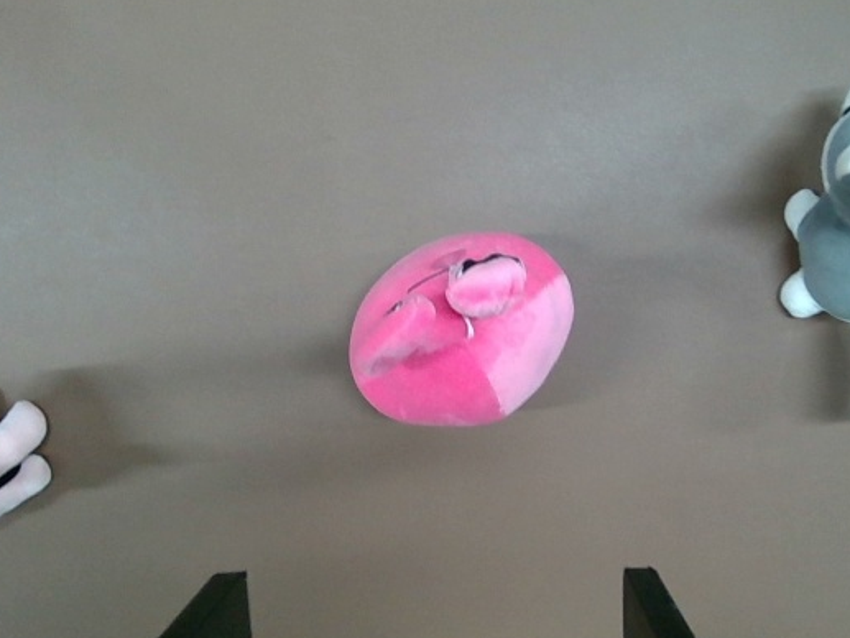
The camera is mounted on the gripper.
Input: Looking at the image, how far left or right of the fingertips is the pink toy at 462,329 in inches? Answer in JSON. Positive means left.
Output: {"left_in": -0.1}
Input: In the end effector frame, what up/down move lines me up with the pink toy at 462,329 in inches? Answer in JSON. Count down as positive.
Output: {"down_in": -1.6}
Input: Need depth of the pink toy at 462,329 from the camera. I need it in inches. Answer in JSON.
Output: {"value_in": 17.1}
